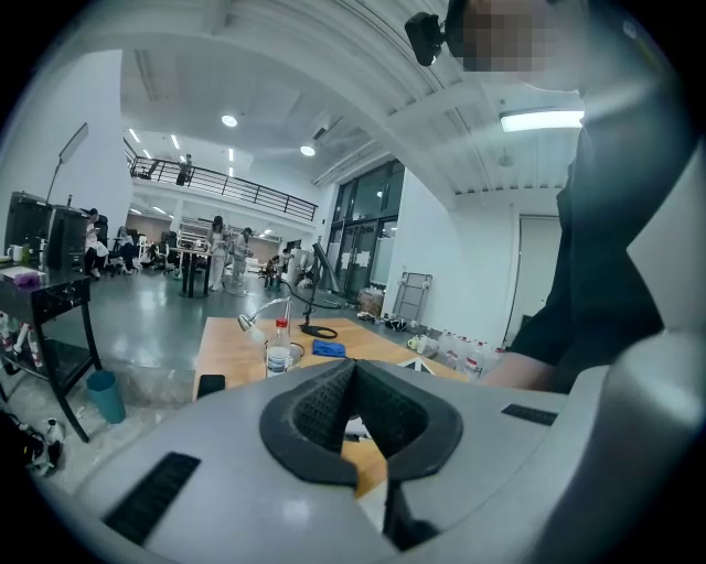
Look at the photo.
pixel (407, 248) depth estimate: 3.361 m.
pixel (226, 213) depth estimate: 4.564 m.
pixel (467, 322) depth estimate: 2.343 m.
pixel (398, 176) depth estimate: 4.129 m.
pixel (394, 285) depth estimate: 3.471 m.
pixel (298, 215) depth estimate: 5.827 m.
